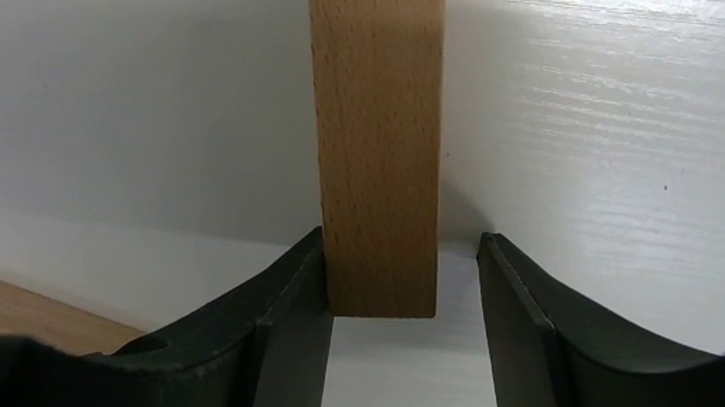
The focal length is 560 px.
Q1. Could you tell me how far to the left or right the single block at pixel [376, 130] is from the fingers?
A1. Left by 0.5 cm

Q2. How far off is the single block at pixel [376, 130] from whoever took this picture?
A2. 11.2 cm

